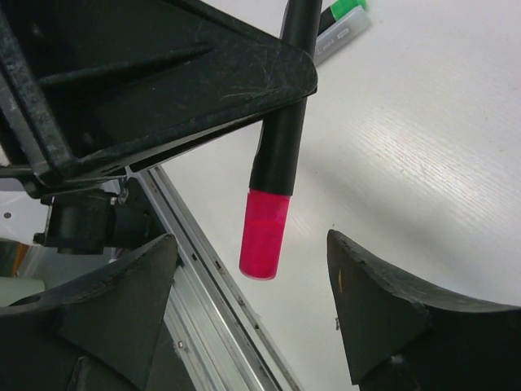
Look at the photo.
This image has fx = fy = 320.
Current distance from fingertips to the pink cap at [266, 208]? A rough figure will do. 4 centimetres.
